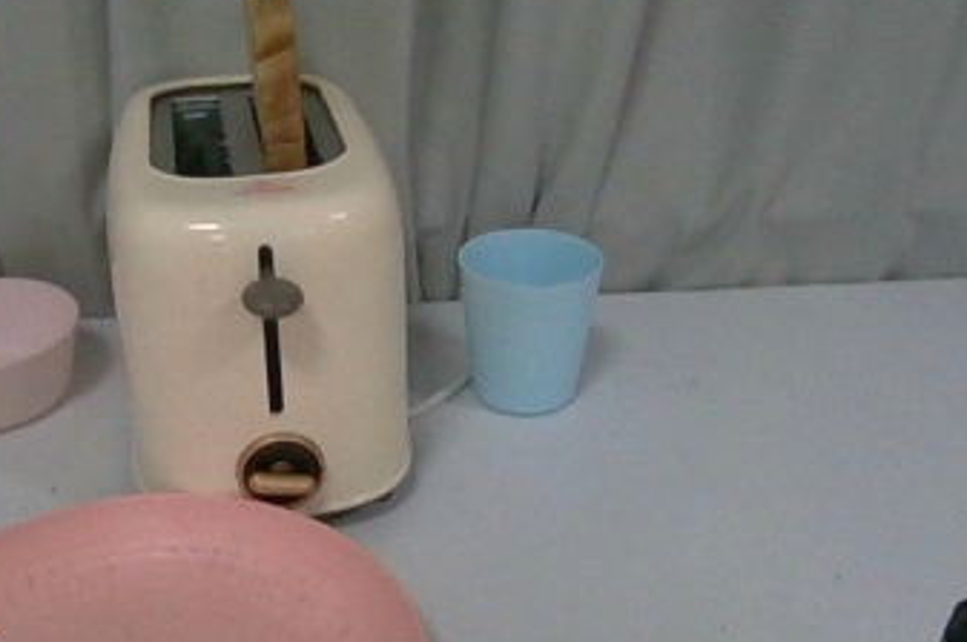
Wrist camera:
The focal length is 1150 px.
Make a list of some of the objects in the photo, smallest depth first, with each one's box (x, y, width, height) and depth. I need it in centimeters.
- cream toaster: [106, 75, 304, 441]; 46.3 cm
- blue cup: [459, 229, 144, 187]; 59.1 cm

